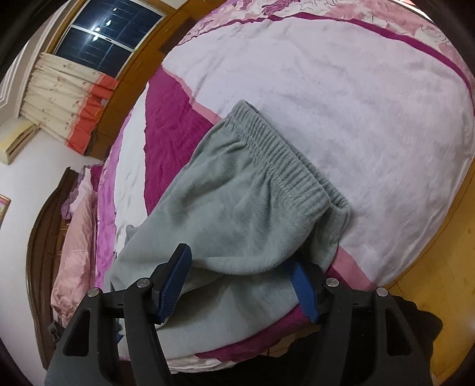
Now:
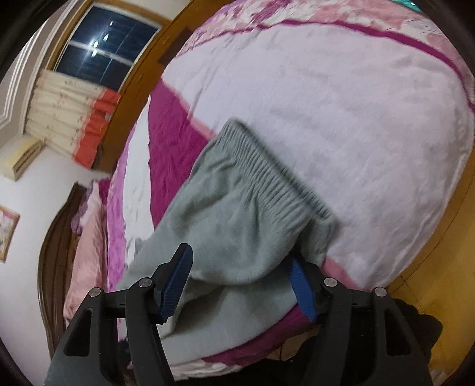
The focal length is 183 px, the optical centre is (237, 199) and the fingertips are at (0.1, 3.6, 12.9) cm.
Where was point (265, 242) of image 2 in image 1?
[280, 228]
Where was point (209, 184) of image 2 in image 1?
[214, 166]
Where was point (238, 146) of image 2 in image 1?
[250, 128]
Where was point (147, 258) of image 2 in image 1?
[139, 245]
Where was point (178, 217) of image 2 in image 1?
[177, 201]
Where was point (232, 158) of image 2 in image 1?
[242, 140]
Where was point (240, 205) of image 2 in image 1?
[251, 189]
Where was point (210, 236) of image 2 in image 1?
[213, 221]
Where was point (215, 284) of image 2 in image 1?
[218, 273]
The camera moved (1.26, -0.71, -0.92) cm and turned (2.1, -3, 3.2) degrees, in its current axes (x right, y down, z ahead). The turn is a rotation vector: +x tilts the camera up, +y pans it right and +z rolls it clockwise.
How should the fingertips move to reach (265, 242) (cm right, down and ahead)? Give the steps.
Match in image 1: (280, 228)
Lens distortion: small
Without the rotation = (280, 228) rotated by (-2.1, 3, -3.2) degrees = (292, 233)
Shift in x = 292 - 265 = 27 px
Pixels from centre = 292 - 237 = 55 px
Depth = (focal length * move right - pixels from centre * move ahead) / shift = (183 * 1.26 - 55 * (-0.92)) / 27 = (230.58 - (-50.6)) / 27 = 281.18 / 27 = 10.4 cm
Right of the camera = (x - centre x) * depth / focal length = (265 - 237) * 10.4 / 183 = 1.6 cm
Down from the camera = (y - centre y) * depth / focal length = (242 - 199) * 10.4 / 183 = 2.4 cm
From the fingertips = (right, down, depth) - fingertips = (1.6, 2.4, 10.4) - (0.1, 3.6, 12.9) = (1.5, -1.2, -2.5) cm
Between the fingers? maybe
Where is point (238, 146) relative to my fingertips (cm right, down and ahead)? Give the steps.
Match in image 1: (250, 128)
Lens distortion: small
Without the rotation = (250, 128) rotated by (-2.1, 3, -3.2) degrees = (256, 134)
Shift in x = 256 - 238 = 18 px
Pixels from centre = 256 - 237 = 19 px
Depth = (focal length * move right - pixels from centre * move ahead) / shift = (183 * 1.26 - 19 * (-0.92)) / 18 = (230.58 - (-17.48)) / 18 = 248.06 / 18 = 13.8 cm
Right of the camera = (x - centre x) * depth / focal length = (238 - 237) * 13.8 / 183 = 0.1 cm
Down from the camera = (y - centre y) * depth / focal length = (146 - 199) * 13.8 / 183 = -4.0 cm
From the fingertips = (right, down, depth) - fingertips = (0.1, -4.0, 13.8) - (0.1, 3.6, 12.9) = (0.0, -7.6, 0.9) cm
Between the fingers? no
